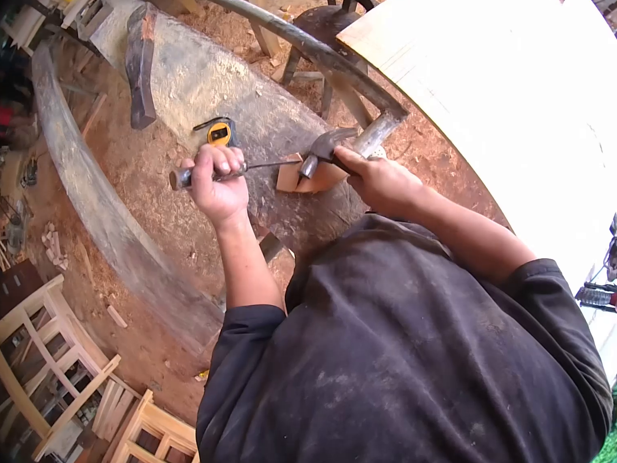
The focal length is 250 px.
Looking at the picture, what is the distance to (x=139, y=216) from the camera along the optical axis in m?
1.36

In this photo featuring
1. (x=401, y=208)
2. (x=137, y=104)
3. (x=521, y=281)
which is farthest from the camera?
(x=137, y=104)

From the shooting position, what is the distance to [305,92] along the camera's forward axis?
1.21 m

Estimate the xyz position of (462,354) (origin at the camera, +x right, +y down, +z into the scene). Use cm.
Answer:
(13.0, 10.6, 16.4)

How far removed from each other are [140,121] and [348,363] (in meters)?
0.61

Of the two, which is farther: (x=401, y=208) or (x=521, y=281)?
(x=401, y=208)

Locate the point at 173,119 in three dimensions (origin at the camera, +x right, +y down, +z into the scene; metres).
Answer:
(-0.313, -0.255, 0.470)

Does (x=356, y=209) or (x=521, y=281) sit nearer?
(x=521, y=281)

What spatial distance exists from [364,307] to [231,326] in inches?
8.47

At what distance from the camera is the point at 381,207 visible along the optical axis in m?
0.36

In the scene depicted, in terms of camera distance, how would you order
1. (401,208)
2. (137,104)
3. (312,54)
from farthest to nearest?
1. (312,54)
2. (137,104)
3. (401,208)

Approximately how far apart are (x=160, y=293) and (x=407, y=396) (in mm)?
592

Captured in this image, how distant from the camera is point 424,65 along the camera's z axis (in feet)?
1.40

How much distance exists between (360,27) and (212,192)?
50.4 cm

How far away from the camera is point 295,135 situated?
1.522ft

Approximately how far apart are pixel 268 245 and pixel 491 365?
0.50m

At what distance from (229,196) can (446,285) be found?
0.30 metres

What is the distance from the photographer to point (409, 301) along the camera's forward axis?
0.25 metres

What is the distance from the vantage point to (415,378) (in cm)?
16.3

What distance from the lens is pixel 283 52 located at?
114.0 cm

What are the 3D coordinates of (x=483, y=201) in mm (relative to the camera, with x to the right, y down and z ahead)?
(1076, -183, 1248)

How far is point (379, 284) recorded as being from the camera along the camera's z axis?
28.6cm
